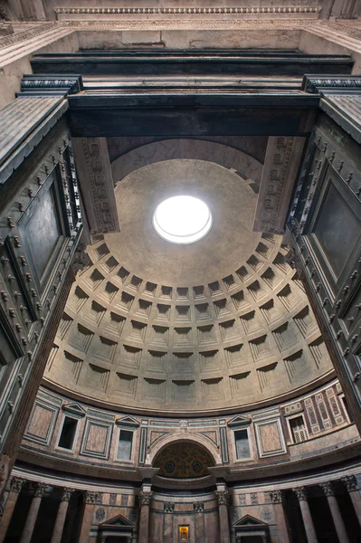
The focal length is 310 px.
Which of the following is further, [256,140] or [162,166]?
[162,166]

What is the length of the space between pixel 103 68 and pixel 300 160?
17.0 feet

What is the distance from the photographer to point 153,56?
7730 mm

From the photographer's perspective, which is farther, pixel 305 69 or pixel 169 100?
pixel 305 69

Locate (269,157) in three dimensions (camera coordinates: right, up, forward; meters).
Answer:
(2.22, 2.87, 7.88)

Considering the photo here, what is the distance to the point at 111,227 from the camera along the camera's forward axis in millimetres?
8984

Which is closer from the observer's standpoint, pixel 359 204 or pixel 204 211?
pixel 359 204

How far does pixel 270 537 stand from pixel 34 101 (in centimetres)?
1600

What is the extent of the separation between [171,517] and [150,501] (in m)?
1.28

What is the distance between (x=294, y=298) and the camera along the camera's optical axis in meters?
15.9

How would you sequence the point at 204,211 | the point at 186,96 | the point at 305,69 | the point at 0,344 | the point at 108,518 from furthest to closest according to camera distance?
the point at 204,211 > the point at 108,518 > the point at 305,69 > the point at 186,96 > the point at 0,344

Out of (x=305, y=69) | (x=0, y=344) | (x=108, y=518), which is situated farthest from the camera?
(x=108, y=518)

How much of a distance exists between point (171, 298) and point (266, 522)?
11308 mm

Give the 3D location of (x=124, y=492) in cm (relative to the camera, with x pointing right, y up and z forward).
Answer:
(-245, -964, 1370)

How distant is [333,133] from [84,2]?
8.64m

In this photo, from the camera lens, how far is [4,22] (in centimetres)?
848

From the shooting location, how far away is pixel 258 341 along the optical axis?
17.2m

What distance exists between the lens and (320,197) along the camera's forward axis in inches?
242

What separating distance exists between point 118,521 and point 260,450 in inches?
265

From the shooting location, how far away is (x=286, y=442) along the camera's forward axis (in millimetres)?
14062

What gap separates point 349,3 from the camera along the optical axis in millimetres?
8383

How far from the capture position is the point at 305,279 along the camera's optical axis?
691cm

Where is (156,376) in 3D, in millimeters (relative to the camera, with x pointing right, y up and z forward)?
(-1381, -5909, 17766)
